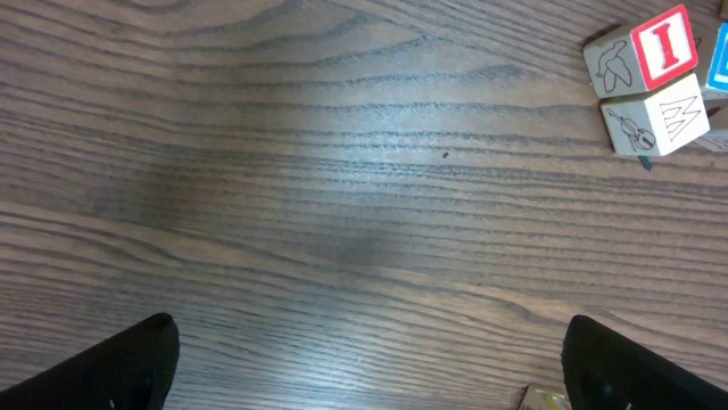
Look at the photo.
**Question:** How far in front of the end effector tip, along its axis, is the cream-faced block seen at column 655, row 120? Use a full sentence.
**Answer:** Moving straight along its axis, the tool tip reaches the level of the cream-faced block seen at column 655, row 120 after 4.2 in.

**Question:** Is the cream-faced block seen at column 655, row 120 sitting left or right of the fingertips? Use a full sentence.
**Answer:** The cream-faced block seen at column 655, row 120 lies to the gripper's right.

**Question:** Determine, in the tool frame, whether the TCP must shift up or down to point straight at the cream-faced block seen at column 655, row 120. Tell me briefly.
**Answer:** You'd move up.

